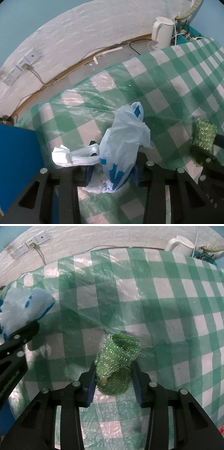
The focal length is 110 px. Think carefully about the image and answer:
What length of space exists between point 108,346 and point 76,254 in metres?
0.163

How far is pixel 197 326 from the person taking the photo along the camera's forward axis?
13.3 centimetres

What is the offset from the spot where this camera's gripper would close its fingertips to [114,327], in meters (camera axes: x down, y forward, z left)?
(-0.050, 0.010, 0.001)

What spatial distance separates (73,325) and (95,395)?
10.1cm

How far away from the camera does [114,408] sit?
0.125 metres

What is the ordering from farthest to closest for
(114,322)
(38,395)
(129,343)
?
(114,322)
(129,343)
(38,395)

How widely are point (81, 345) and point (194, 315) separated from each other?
0.184 meters

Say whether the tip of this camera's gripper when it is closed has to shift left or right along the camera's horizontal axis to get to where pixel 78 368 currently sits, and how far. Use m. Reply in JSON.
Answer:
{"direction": "left", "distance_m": 0.050}

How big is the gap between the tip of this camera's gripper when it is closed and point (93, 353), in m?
0.033

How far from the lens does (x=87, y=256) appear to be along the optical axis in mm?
132

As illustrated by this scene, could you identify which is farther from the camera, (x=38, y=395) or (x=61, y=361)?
(x=61, y=361)

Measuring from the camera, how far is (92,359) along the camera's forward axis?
136mm

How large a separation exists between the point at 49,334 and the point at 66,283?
0.083 m

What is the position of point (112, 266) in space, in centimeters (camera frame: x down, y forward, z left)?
(-10.8, 13.6, 0.1)

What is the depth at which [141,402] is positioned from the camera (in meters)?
0.063

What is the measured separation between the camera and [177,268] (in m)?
0.133

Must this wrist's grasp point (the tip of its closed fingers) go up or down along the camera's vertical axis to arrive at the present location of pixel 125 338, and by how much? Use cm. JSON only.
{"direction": "up", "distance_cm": 3.6}

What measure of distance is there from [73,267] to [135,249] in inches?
4.18

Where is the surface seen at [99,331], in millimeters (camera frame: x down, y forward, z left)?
(-8, 139, 16)

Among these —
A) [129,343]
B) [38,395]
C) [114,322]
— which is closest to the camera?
[38,395]

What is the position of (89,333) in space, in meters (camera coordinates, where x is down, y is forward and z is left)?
(-0.006, 0.139, 0.030)

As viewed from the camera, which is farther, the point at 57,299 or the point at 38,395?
the point at 57,299

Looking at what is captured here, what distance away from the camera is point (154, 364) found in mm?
132

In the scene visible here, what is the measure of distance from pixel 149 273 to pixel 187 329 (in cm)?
10.6

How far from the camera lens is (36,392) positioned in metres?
0.124

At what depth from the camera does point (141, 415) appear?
0.397 ft

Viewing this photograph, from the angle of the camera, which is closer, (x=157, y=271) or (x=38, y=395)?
(x=38, y=395)
